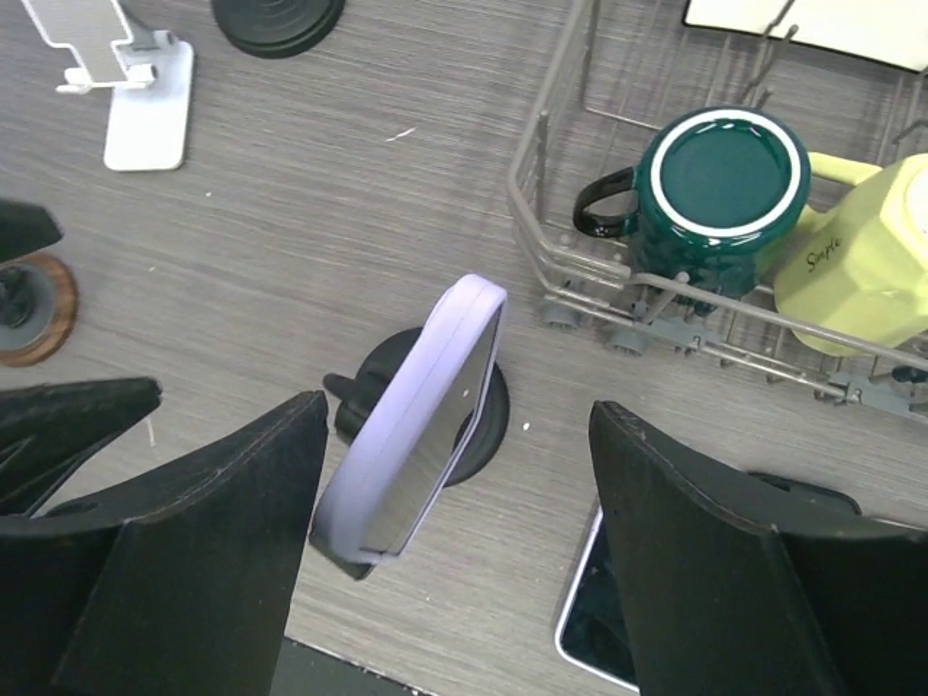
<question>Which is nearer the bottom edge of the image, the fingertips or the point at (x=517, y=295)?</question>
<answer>The fingertips</answer>
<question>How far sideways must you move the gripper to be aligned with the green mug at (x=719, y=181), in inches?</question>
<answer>5.0 inches right</answer>
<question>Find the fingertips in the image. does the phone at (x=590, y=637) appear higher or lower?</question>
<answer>Lower</answer>
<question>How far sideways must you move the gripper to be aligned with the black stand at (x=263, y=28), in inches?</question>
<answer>6.2 inches left</answer>
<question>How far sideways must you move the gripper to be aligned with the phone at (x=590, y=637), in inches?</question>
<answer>3.2 inches right</answer>
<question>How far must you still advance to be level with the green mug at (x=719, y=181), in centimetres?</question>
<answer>Around 16.0 centimetres</answer>
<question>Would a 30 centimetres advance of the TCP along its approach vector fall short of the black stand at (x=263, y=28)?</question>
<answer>Yes</answer>
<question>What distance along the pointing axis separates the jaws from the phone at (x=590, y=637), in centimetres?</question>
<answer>Around 0.7 centimetres</answer>
